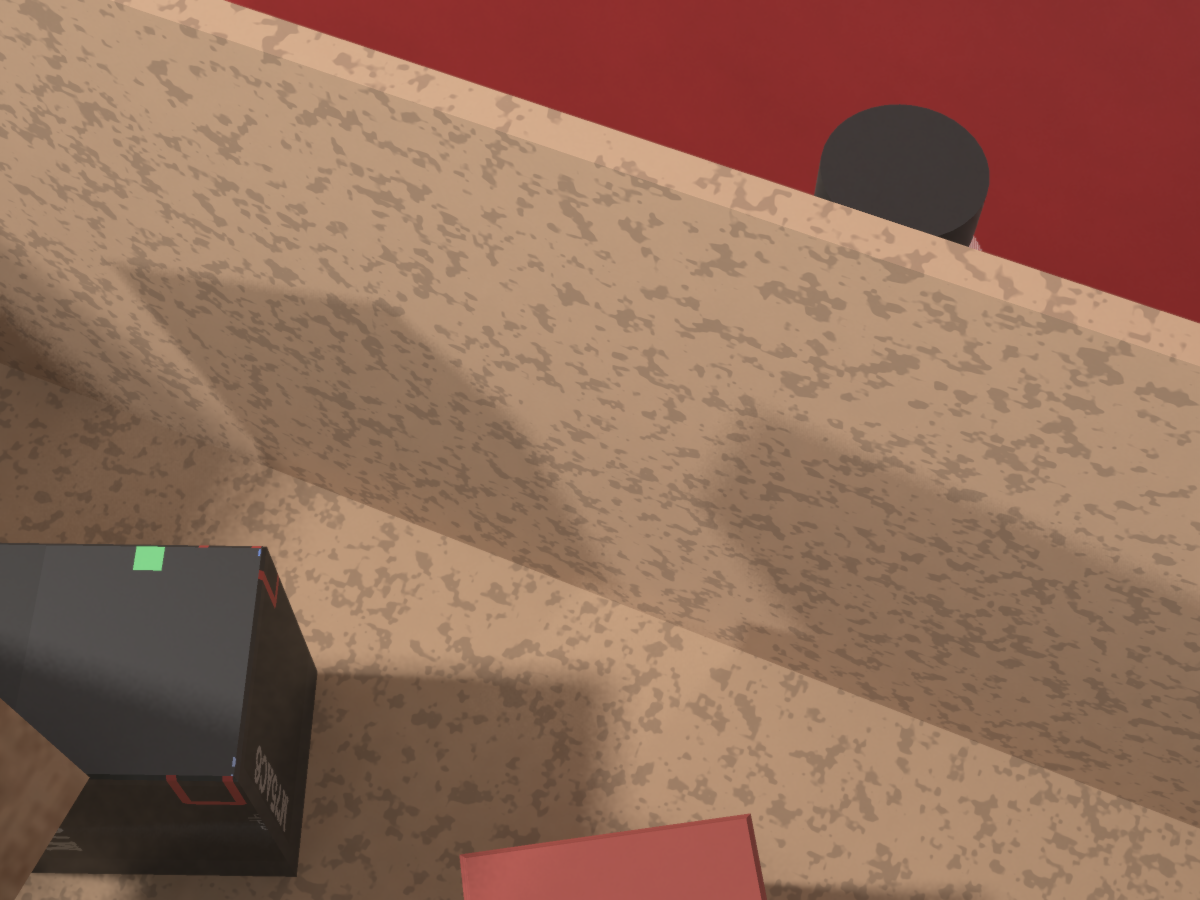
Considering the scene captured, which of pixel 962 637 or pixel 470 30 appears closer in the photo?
pixel 962 637

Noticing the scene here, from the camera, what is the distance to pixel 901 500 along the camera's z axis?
1.033 ft

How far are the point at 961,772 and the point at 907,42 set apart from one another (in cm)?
34.4

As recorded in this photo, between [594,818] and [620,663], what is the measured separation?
0.038 meters

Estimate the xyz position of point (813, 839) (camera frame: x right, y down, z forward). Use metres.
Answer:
(0.048, 0.088, 0.383)

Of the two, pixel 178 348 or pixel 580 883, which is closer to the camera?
pixel 580 883

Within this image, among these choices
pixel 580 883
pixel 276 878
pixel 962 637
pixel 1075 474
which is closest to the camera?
pixel 1075 474

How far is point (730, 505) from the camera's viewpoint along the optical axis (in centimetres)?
34.4

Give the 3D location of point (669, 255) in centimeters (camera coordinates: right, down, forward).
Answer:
(1.1, -3.2, 27.8)

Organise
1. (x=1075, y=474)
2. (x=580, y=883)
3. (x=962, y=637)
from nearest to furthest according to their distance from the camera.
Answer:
(x=1075, y=474) → (x=580, y=883) → (x=962, y=637)

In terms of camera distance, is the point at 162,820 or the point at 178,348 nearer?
the point at 162,820

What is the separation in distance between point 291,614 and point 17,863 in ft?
0.294

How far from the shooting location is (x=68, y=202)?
0.350 metres

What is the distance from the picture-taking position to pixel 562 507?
0.378 m

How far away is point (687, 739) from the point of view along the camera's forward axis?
0.394 metres

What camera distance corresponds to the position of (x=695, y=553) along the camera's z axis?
0.370m

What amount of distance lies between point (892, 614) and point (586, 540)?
2.88 inches

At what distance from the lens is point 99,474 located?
42.8 cm

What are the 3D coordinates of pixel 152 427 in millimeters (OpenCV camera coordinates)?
(-115, -6, 435)

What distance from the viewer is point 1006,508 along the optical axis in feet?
0.991

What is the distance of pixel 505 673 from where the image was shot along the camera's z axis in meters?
0.402

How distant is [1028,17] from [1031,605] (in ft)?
1.127

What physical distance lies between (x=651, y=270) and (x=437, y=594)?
151 millimetres
